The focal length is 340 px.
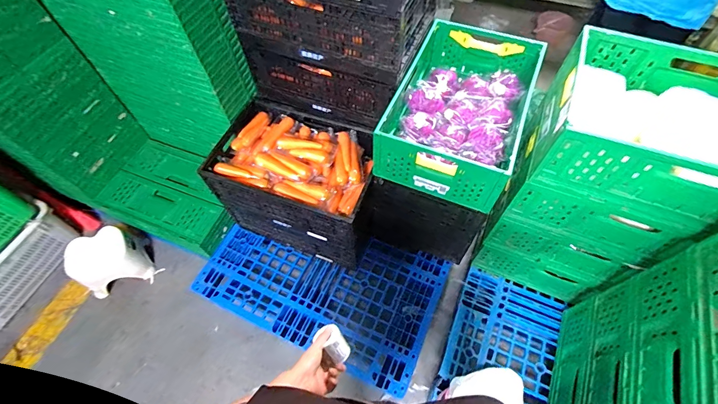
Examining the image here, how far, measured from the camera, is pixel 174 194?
1509mm

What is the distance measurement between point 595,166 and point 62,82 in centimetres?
167.5

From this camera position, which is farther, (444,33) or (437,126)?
(444,33)

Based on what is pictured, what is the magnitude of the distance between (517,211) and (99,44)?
1.469 meters

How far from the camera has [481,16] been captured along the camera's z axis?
2.508m

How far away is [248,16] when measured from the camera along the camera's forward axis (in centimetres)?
110.3

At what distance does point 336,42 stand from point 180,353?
1340mm

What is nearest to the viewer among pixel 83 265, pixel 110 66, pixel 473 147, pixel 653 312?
pixel 653 312

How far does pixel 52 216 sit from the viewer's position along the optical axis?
1.500 metres

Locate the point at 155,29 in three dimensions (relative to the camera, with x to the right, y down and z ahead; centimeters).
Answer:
(-60.7, -51.3, 102.6)

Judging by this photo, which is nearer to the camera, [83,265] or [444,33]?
[444,33]

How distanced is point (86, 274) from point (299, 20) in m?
1.361

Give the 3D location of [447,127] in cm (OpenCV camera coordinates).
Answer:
(29.3, -24.6, 114.7)

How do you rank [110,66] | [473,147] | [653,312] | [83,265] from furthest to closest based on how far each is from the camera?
[83,265] → [110,66] → [473,147] → [653,312]

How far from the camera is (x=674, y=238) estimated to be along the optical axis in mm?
895

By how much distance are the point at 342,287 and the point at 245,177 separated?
0.620 meters

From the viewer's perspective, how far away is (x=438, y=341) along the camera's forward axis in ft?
4.848

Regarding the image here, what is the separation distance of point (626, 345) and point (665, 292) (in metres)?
0.183

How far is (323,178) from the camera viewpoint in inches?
48.69

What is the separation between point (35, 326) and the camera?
56.08 inches

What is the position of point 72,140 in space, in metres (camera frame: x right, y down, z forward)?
(-1.121, -0.243, 1.350)

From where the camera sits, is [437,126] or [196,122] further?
[196,122]

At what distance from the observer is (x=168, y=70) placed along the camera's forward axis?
46.47 inches
